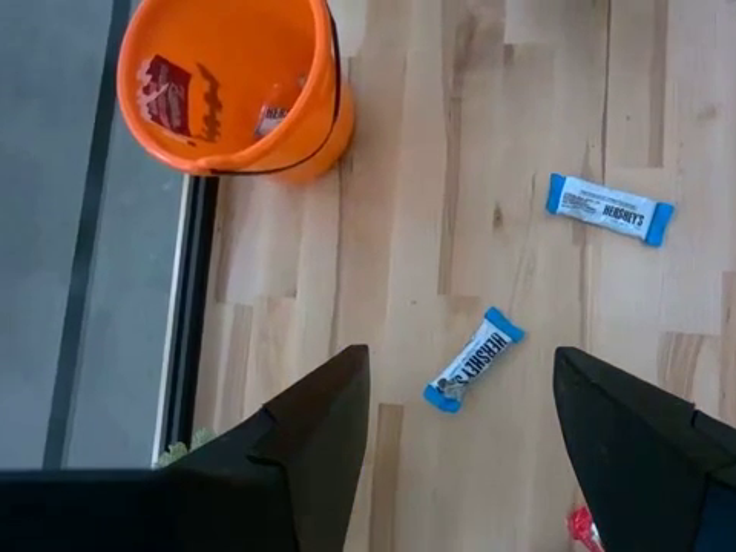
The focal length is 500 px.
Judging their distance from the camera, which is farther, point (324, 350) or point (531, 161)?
point (324, 350)

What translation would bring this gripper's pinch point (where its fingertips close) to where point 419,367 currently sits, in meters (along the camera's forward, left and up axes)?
(0.312, -0.023, -0.057)

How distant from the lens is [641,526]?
6.9 cm

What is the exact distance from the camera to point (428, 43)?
0.448m

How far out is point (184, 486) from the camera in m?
0.037

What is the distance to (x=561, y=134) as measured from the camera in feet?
1.307

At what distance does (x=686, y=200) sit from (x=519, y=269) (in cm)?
13.8

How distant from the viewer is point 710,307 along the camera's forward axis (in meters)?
0.347

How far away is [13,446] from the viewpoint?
67.24 inches

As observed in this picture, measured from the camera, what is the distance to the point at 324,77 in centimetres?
33.6

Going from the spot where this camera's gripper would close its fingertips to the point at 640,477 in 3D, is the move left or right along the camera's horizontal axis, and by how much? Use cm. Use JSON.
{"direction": "right", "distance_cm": 1.9}

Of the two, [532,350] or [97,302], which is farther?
[97,302]

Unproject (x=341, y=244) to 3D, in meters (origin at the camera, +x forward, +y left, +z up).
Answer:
(0.457, 0.023, 0.028)

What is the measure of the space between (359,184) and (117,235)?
4.671 feet

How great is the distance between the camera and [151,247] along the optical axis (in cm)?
159.3

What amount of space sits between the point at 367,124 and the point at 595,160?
0.204 m

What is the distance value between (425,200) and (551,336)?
15.7 centimetres

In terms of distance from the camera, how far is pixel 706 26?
1.206 ft

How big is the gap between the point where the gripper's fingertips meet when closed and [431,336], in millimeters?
314

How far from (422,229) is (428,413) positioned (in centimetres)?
15.7

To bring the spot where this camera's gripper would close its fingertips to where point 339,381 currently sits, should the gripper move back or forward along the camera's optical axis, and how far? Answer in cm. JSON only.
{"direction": "back", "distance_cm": 2.2}

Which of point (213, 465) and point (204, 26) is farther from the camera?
point (204, 26)

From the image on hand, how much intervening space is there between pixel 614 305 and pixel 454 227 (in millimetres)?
144

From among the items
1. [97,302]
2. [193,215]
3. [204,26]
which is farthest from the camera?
[97,302]

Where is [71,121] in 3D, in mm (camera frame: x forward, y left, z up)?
(1768, 989, 517)

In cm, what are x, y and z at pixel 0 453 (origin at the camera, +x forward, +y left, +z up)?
(172.1, 118.4, -57.5)

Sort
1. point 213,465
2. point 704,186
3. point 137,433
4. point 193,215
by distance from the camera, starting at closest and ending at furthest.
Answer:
1. point 213,465
2. point 704,186
3. point 193,215
4. point 137,433
